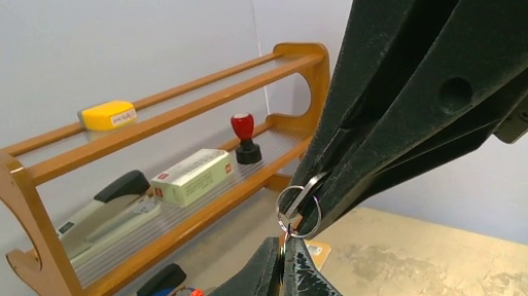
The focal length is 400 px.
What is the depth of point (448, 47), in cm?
8.3
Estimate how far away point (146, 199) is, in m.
0.52
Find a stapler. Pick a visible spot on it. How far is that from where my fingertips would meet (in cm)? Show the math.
Where the fingertips would meet: pixel (283, 246), depth ≈ 14.8 cm
Stapler: pixel (122, 206), depth ≈ 48.8 cm
Forward = object depth - fingertip depth = 48.8 - 14.8 = 34.0 cm
Right of the fingertips ≈ -21.6 cm
Down from the fingertips ≈ 0.8 cm
Distance = sqrt(forward^2 + right^2 + down^2) = sqrt(34.0^2 + (-21.6)^2 + 0.8^2) = 40.3 cm
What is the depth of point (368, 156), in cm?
11.3
